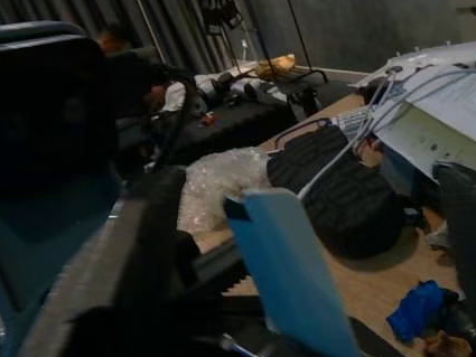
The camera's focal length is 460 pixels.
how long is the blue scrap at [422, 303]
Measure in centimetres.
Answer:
4.7
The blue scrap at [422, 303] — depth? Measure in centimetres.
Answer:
31.3
